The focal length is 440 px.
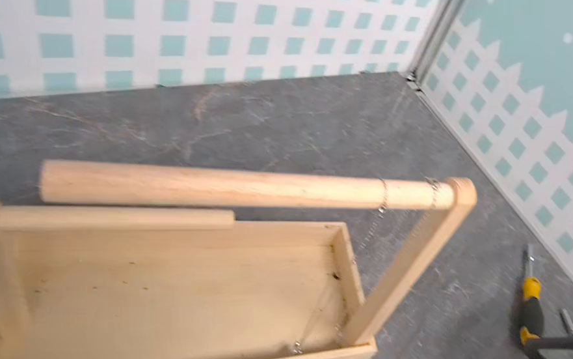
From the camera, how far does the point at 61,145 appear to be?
0.56 meters

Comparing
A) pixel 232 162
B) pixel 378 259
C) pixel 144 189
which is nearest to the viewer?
pixel 144 189

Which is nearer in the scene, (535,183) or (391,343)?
(391,343)

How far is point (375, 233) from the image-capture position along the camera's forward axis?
57.9 centimetres

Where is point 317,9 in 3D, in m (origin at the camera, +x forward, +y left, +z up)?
(0.709, -0.054, 0.250)

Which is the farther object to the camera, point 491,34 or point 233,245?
point 491,34

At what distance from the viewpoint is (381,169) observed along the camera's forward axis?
2.190 feet

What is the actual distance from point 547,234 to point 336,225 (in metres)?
0.46

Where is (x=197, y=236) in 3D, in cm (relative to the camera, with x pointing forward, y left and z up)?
(49.1, 8.2, -5.5)

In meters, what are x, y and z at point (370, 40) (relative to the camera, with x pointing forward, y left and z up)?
(0.810, -0.157, 0.242)

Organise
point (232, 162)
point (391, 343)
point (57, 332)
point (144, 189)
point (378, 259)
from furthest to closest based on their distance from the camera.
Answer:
point (232, 162) → point (378, 259) → point (391, 343) → point (57, 332) → point (144, 189)

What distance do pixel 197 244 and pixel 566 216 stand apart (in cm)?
59.9

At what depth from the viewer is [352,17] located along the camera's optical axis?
750 mm

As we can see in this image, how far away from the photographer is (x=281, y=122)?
2.215 feet

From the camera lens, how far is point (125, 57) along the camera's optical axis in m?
0.64

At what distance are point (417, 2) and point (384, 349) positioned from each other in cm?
59.8

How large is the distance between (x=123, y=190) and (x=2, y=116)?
0.39 metres

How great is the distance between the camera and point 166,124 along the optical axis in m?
0.61

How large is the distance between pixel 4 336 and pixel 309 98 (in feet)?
1.53

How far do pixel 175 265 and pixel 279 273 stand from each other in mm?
102

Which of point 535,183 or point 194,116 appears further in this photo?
point 535,183

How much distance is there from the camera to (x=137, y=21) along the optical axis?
61.5 centimetres

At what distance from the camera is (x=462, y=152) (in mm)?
753
